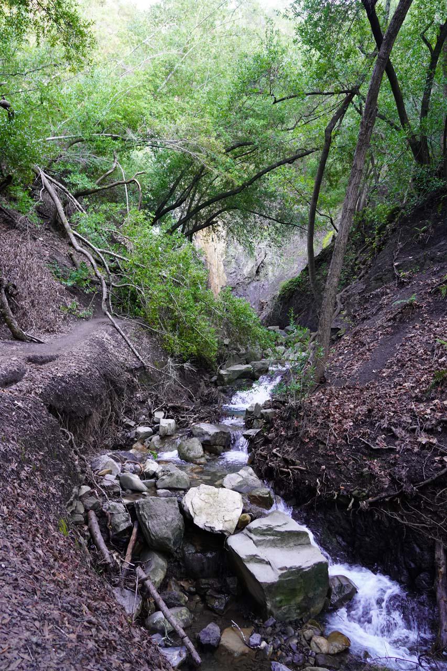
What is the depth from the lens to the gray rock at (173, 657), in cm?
336.9
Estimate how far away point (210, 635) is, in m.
3.666
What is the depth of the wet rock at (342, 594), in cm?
423.8
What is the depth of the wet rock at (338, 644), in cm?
374.6
